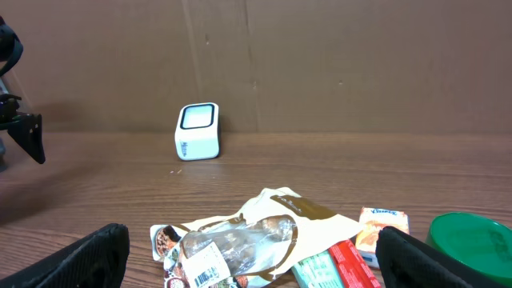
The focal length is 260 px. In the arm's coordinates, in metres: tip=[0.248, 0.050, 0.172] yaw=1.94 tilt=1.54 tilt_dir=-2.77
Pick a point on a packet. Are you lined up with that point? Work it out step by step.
Packet: pixel (232, 251)
Spot straight below the gripper: below the image
Gap right in the image ~ -0.038 m
Gap up in the image ~ 0.127 m
Image right, in the arm's axes = (cos(yaw), sin(yaw)) = (cos(1.94), sin(1.94)) = (-0.361, 0.933)
Image up, in the arm's axes = (-sin(yaw), cos(yaw)) = (-0.933, -0.361)
Move = gap right * image right + gap up * image up = -0.038 * (-0.361, 0.933) + 0.127 * (-0.933, -0.361) = (-0.105, -0.081) m
Target = tip + move = (0.248, 0.050) + (-0.105, -0.081) = (0.143, -0.031) m
Distance to move = sqrt((-0.105)**2 + (-0.081)**2) = 0.133 m
Lined up (within 0.02 m)? 0.133 >= 0.02, so no
